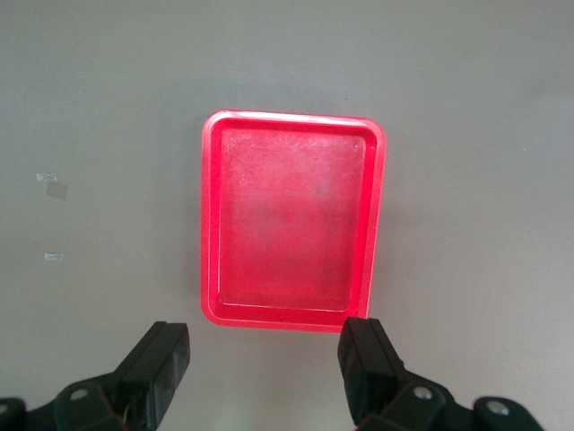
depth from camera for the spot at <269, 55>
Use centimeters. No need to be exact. Looks like 50cm.
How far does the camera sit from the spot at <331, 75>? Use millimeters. About 505mm.
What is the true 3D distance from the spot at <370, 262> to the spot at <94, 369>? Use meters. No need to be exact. I get 0.51m.
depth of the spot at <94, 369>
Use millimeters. Somewhere near 607mm.
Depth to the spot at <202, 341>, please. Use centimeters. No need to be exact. It's about 59cm away.
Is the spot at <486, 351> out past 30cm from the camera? Yes.
